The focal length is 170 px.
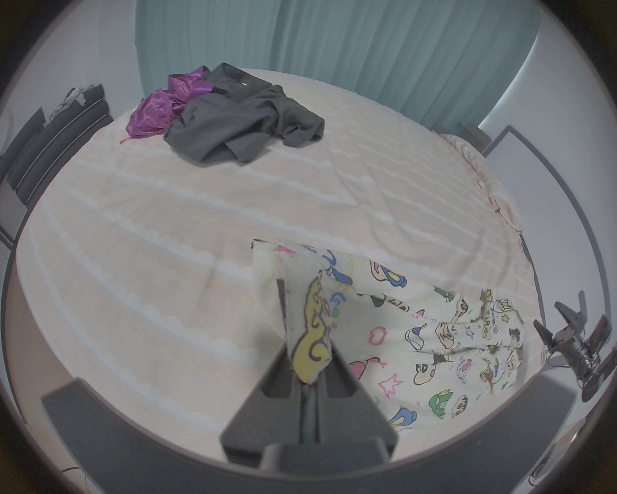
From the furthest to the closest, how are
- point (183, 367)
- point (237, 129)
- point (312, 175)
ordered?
point (312, 175) → point (237, 129) → point (183, 367)

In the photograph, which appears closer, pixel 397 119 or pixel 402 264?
pixel 402 264

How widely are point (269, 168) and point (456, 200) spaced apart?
0.525 meters

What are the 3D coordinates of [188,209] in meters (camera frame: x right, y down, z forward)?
(-0.158, -0.050, 0.187)

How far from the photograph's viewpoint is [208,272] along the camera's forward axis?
0.160 metres

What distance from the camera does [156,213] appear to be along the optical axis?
0.568 feet

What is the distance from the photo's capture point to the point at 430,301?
0.557 ft

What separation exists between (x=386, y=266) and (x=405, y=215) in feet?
0.419

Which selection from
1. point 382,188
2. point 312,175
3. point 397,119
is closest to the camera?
point 312,175

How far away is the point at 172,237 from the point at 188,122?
0.241 metres

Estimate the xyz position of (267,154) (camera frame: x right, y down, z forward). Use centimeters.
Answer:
(-7.2, -16.6, 27.0)

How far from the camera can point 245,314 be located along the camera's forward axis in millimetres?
151

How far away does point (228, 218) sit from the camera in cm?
19.5

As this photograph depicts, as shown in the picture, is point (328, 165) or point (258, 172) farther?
point (328, 165)

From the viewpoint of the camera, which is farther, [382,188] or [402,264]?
[382,188]

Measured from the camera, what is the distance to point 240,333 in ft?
0.464

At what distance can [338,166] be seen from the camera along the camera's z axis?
11.56 inches

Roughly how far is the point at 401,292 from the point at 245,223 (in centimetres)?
20.3

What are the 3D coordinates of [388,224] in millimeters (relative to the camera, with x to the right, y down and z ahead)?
(128, -36, 248)

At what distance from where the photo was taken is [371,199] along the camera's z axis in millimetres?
268

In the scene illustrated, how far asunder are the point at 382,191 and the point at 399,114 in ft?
3.176

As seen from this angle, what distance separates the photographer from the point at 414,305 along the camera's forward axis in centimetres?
16.6

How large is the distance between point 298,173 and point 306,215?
0.087 meters
